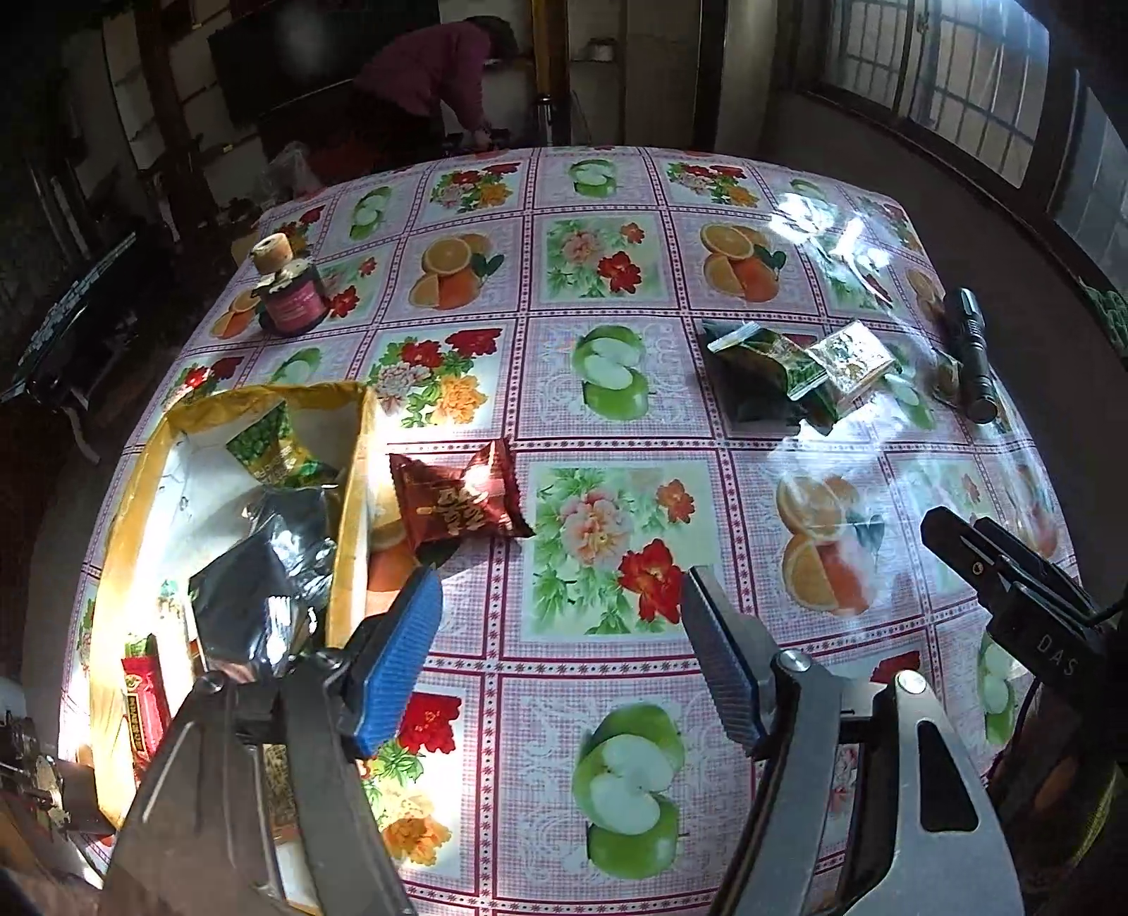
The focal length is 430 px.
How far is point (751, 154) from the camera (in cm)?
145.5
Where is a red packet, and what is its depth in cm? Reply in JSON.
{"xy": [444, 504], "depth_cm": 19.2}
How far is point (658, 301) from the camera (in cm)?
30.6
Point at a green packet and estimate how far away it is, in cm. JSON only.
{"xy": [753, 348], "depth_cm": 24.2}
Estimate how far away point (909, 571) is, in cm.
18.7
